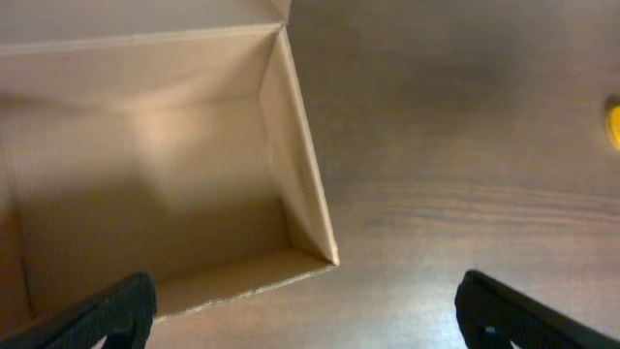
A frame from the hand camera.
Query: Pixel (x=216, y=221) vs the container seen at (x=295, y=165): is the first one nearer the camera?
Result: no
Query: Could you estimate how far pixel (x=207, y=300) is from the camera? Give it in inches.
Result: 6.2 in
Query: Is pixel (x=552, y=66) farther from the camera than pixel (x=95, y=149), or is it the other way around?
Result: pixel (x=552, y=66)
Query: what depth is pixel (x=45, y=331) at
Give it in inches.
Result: 2.4 in
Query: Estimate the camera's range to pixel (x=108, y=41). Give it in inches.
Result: 6.3 in
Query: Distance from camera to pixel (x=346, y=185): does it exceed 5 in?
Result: yes
